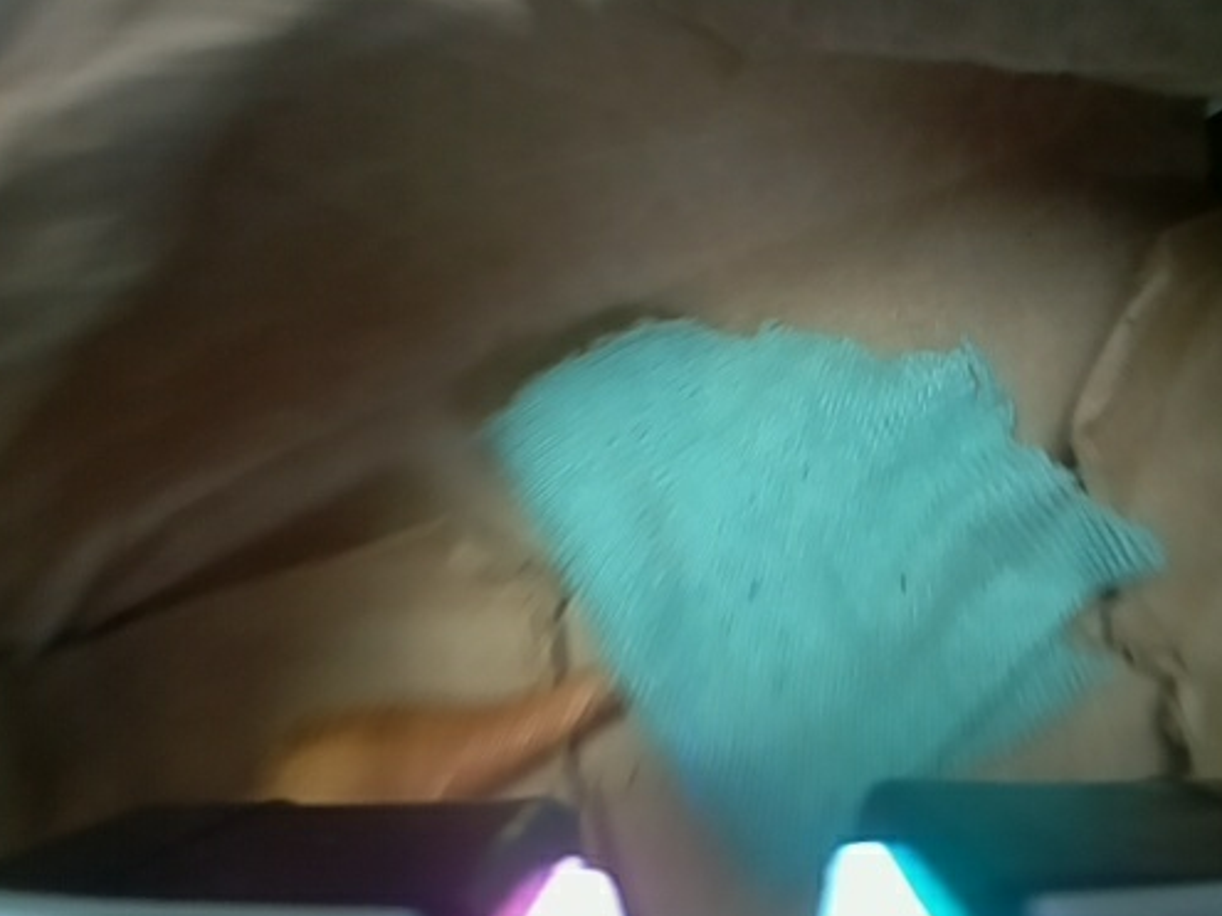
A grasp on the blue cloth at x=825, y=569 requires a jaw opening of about 8.6 cm.
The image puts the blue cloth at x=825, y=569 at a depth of 14.4 cm.
